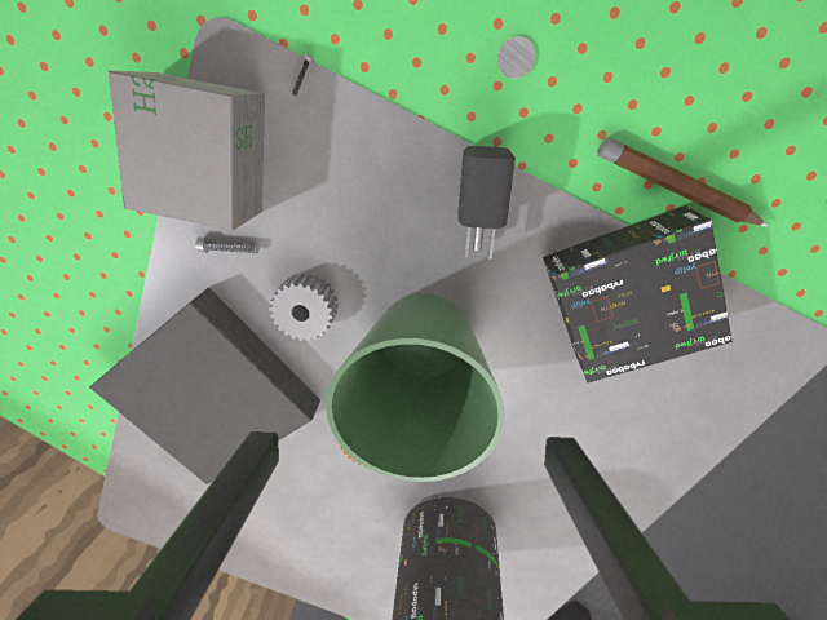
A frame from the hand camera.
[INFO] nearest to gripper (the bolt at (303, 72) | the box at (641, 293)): the box
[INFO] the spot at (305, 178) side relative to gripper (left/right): left
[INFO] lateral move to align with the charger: 3 centimeters to the right
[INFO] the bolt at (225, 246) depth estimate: 27 centimeters
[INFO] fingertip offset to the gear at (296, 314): 7 centimeters to the left; 2 centimeters up; 13 centimeters forward
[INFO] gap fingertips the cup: 13 centimeters
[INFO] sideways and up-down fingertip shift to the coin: 5 centimeters to the right; 15 centimeters up
